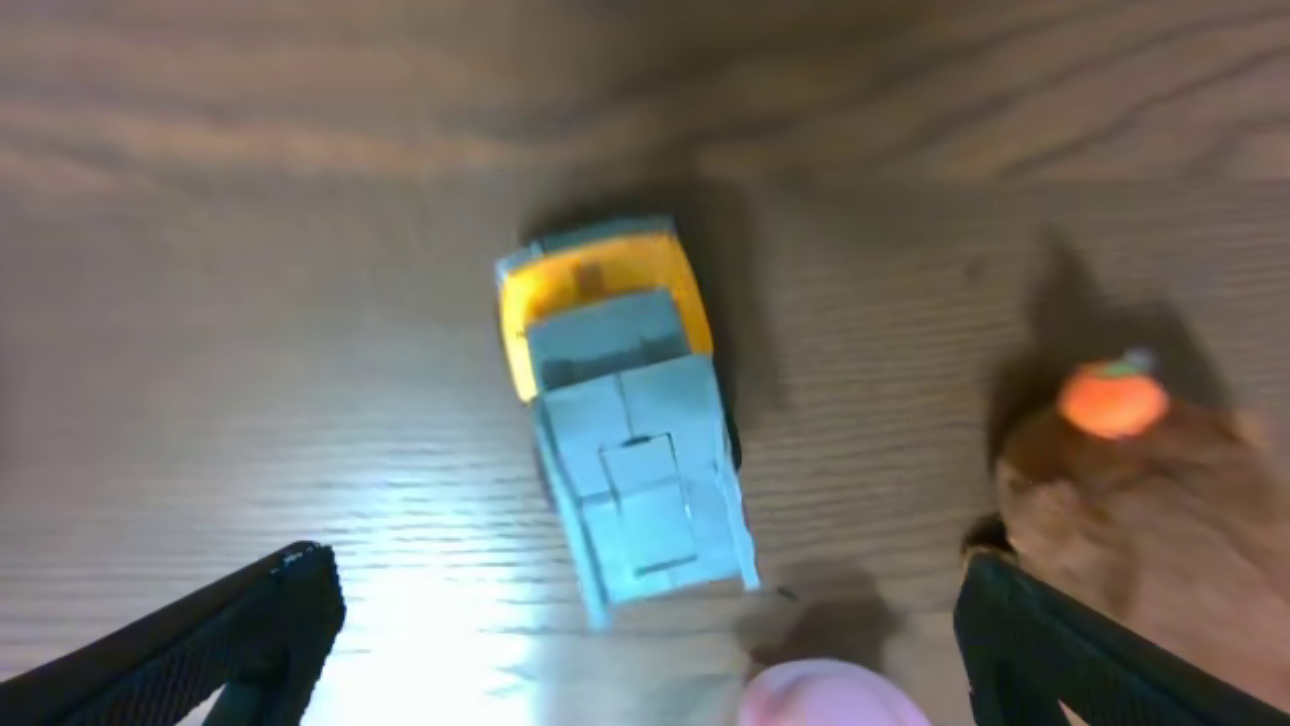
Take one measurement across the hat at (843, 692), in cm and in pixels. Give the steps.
True span: about 5.8 cm
Edge pixels: (744, 692), (904, 692)
Span in the image = 904 - 744 = 160 px
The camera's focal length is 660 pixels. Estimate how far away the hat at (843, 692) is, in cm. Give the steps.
Distance = focal length * true span / span in the image = 660 * 5.8 / 160 = 23.9 cm
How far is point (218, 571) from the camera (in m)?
0.231
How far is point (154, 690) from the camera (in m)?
0.062
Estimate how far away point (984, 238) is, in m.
0.229
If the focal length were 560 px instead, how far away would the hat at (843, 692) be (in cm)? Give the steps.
Distance = focal length * true span / span in the image = 560 * 5.8 / 160 = 20.3 cm
